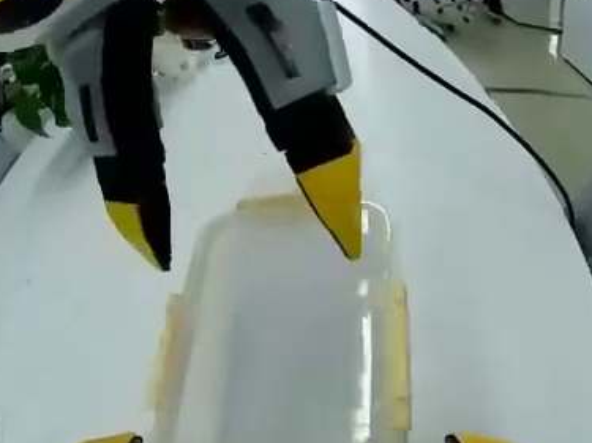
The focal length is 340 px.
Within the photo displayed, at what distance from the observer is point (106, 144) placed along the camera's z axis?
0.389 feet

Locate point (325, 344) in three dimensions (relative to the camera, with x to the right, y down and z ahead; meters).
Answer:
(0.019, 0.078, 0.203)

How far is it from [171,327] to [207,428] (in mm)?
89

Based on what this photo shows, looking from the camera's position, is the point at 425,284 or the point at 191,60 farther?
the point at 191,60

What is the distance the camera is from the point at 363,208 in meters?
0.266

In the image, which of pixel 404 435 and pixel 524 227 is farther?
pixel 524 227

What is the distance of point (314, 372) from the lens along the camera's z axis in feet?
0.632

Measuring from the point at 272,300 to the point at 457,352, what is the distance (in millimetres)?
132

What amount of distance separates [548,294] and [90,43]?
11.21 inches

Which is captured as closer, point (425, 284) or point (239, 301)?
point (425, 284)

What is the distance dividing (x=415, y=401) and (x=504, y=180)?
0.199 metres

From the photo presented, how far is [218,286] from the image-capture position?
25.8 centimetres

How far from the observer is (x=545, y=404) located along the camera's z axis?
0.442ft

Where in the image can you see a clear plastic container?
(283, 374)

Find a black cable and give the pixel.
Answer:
(450,85)

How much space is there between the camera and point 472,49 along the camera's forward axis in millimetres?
2087

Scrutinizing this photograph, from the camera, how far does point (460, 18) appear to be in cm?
244.2

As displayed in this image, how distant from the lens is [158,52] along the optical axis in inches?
20.27

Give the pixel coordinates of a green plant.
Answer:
(33,82)

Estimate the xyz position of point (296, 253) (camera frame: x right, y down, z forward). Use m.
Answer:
(0.000, 0.024, 0.257)

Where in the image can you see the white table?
(18,327)
